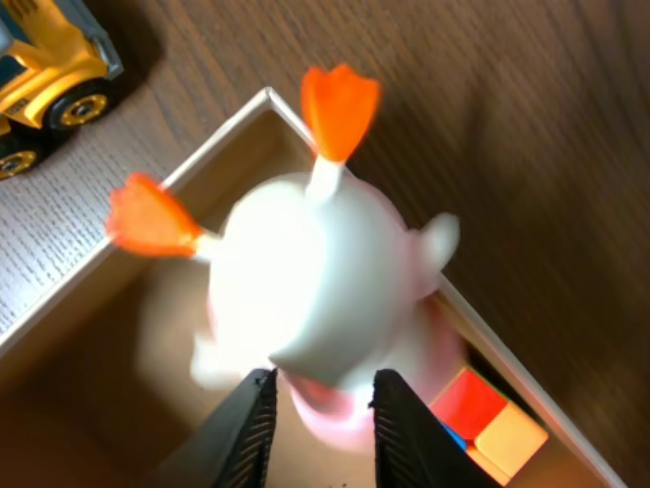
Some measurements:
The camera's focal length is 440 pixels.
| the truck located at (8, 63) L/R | Left. |
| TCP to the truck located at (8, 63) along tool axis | 0.099 m. |
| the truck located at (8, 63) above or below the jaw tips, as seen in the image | Above. |
